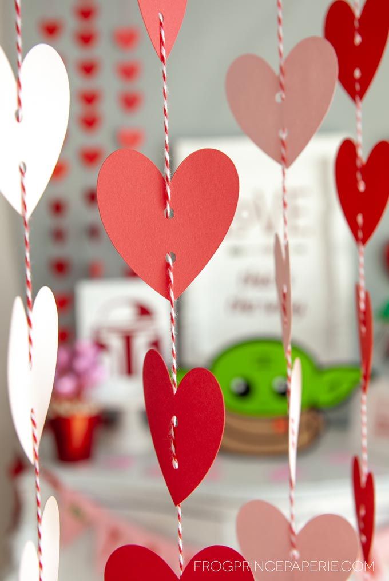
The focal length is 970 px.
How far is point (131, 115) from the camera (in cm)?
159.5
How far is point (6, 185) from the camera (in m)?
0.41
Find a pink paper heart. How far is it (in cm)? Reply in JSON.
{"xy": [296, 103], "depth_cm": 45.5}
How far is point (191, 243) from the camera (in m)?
0.42
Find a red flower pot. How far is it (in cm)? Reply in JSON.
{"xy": [74, 436], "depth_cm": 136.9}
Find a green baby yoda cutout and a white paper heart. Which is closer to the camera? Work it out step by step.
Green baby yoda cutout: at (268, 379), depth ≈ 144.6 cm
White paper heart: at (41, 368), depth ≈ 42.0 cm
Compare the depths: 42.0 < 144.6
Closer: white paper heart
